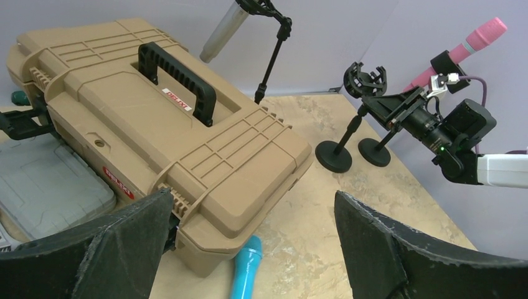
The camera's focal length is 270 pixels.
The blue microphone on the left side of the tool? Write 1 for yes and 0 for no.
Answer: 1
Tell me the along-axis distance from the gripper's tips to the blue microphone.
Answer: 8.7 centimeters from the fingertips.
